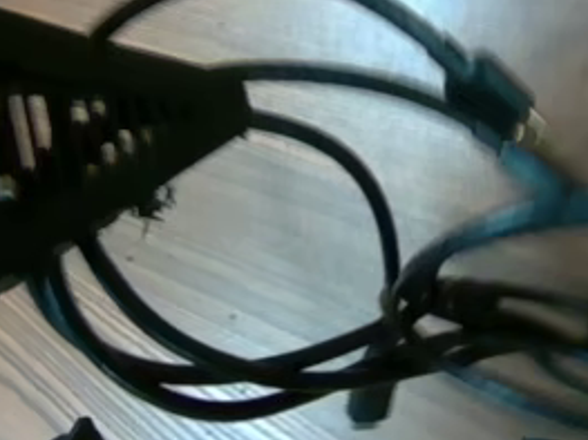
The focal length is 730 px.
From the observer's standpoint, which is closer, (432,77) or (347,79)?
(432,77)

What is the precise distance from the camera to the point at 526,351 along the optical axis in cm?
29.7

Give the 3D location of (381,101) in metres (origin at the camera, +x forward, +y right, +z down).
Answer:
(0.336, 0.041, -0.055)

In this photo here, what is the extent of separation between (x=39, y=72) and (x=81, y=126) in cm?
1.5

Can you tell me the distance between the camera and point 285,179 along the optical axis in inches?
14.66

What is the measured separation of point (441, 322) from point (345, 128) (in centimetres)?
10.3

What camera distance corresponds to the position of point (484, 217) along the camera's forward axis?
307 mm

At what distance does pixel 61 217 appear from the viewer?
0.529 ft

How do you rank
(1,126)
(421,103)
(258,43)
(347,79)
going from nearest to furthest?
(1,126) < (421,103) < (347,79) < (258,43)

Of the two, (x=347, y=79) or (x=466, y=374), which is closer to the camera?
(x=466, y=374)

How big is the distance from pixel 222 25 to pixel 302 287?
0.15 m

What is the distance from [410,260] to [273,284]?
0.269 ft

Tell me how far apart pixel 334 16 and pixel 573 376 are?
196 millimetres

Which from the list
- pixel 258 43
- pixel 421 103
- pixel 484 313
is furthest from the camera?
pixel 258 43

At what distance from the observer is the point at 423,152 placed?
12.79 inches

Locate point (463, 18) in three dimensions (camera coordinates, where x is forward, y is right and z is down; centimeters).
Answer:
(31.0, 7.4, -8.7)

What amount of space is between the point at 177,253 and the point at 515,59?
21.9cm

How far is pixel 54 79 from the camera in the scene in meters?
0.17

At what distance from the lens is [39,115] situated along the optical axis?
0.555 feet

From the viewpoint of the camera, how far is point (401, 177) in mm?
332

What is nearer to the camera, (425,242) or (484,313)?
(484,313)

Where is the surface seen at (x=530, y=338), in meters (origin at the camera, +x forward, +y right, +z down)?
(0.295, 0.097, 0.048)

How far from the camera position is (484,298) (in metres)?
0.31
